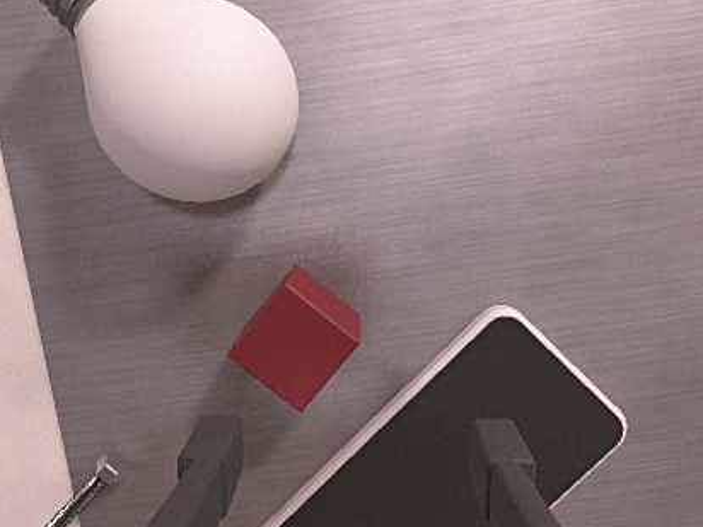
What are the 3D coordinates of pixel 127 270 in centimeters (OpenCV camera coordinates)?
(-8.1, 0.2, 20.1)

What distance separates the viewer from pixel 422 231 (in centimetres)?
19.8

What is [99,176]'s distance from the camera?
7.66 inches

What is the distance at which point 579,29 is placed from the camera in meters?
0.18

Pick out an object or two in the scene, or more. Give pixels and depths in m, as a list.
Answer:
- phone (415, 486): 0.209 m
- bulb (164, 67): 0.131 m
- bolt (86, 493): 0.211 m
- block (297, 338): 0.175 m

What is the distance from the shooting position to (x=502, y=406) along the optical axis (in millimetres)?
202

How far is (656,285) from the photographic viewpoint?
20.2 centimetres

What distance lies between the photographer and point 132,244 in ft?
0.66

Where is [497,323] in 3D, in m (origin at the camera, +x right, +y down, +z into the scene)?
(0.051, 0.020, 0.196)

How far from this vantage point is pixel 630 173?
0.19 meters

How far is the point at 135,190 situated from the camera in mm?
196
